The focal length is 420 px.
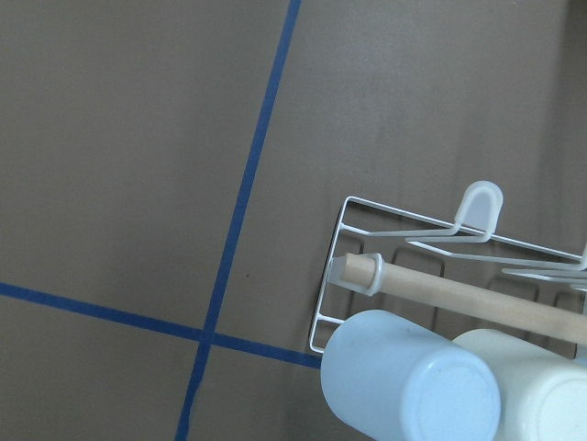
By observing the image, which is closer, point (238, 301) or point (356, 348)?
point (356, 348)

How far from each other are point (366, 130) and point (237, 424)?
0.273 m

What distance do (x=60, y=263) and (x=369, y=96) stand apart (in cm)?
30.5

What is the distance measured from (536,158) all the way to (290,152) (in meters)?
0.222

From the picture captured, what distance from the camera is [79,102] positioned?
0.373m

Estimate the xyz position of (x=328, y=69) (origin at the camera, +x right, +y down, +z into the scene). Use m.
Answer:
(0.031, -0.136, 0.386)

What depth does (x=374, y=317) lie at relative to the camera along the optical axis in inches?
10.31

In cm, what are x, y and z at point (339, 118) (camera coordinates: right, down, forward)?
(4.1, -9.1, 38.1)

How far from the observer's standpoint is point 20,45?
14.86 inches

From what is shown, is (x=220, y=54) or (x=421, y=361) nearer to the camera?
(x=421, y=361)

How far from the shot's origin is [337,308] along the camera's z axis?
357mm

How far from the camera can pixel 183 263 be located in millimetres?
360

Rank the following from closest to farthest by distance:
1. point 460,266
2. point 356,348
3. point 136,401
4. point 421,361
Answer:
1. point 421,361
2. point 356,348
3. point 136,401
4. point 460,266

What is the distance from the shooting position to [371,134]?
1.247 ft

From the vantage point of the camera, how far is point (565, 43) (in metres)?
0.398

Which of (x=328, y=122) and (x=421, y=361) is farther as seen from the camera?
(x=328, y=122)

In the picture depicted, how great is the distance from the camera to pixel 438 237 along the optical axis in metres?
0.367

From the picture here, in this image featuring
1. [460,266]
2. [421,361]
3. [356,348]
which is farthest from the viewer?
[460,266]

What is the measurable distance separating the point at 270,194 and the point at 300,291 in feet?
0.288

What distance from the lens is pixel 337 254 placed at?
36.2 cm

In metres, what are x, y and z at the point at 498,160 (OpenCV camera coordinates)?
(0.183, -0.053, 0.381)

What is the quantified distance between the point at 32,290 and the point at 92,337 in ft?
0.209

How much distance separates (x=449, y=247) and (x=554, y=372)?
173 millimetres
